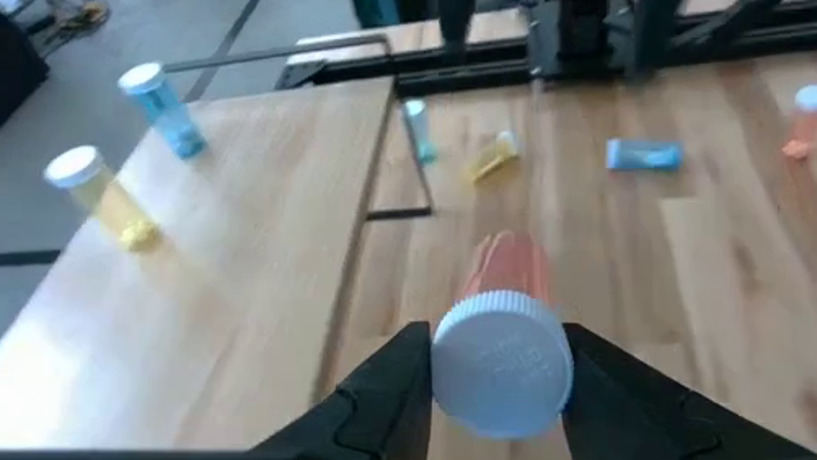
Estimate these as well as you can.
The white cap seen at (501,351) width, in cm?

Somewhere near 2.4 cm.

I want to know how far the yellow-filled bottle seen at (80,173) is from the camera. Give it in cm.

That's 27.9 cm.

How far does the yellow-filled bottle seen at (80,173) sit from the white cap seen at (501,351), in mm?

approx 287 mm

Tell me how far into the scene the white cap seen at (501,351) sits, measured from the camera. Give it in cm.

Looks like 9.1 cm.

